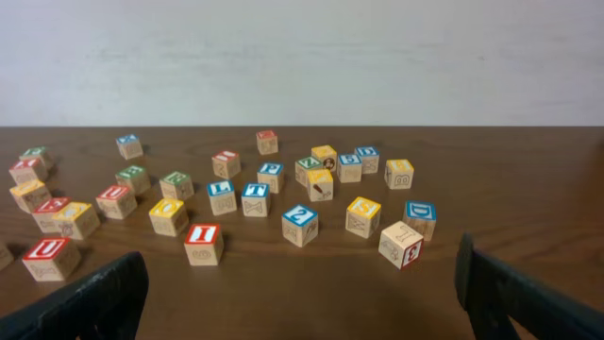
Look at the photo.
end effector lateral offset to the yellow-faced cube at pixel (363, 212): Right: 3 inches.
the yellow-faced cube at pixel (363, 212) forward distance from tips along the approach axis: 9 inches.
